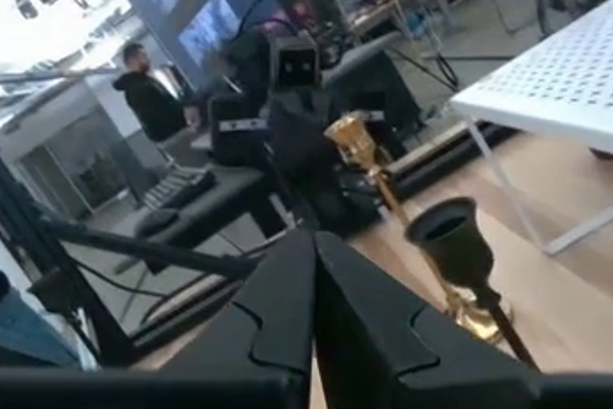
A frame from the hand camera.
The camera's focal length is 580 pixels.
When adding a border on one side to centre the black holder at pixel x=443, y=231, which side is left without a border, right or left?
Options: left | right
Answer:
left
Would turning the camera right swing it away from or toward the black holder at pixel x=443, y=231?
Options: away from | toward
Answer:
toward
